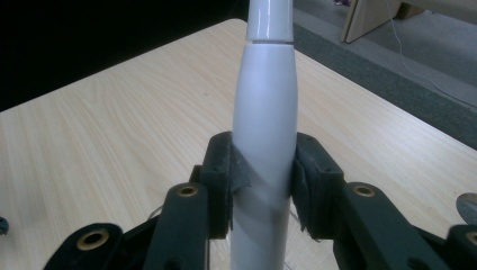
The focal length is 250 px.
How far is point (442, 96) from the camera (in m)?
1.213
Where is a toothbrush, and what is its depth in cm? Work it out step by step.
Location: (264, 113)
Opposite edges: (232, 134), (296, 136)
Size in pixels = sqrt((296 - 232)**2 + (136 - 134)**2) = 64 px
Physical size ~ 2.3 cm
Depth = focal length * physical size / size in pixels = 250 * 2.3 / 64 = 9.0 cm
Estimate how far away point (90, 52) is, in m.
0.534
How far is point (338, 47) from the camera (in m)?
1.515
